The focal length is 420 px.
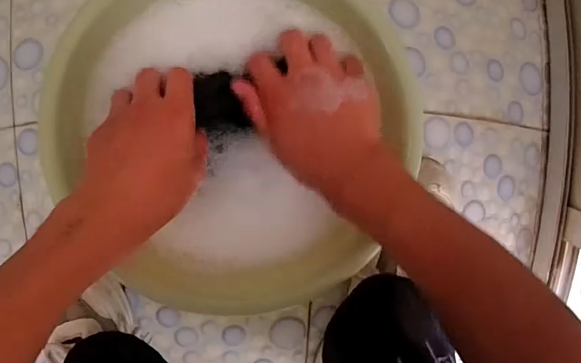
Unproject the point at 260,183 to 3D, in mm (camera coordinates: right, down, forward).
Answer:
(-26, 2, 360)

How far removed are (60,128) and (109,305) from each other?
17.9 cm

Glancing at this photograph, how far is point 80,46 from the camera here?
0.909 feet

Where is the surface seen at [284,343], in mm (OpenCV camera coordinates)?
(-4, 179, 436)

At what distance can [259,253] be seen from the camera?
13.49 inches

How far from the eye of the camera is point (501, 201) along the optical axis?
0.47 metres

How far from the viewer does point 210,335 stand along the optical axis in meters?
0.42

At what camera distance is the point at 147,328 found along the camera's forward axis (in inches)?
15.84

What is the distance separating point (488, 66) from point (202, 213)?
36.3 centimetres

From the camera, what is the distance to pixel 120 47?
0.30 m

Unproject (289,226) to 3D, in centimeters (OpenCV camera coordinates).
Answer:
(-0.1, 3.7, 34.8)

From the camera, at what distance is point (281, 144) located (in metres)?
0.32

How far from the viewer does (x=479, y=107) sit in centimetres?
44.0

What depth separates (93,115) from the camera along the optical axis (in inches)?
12.12
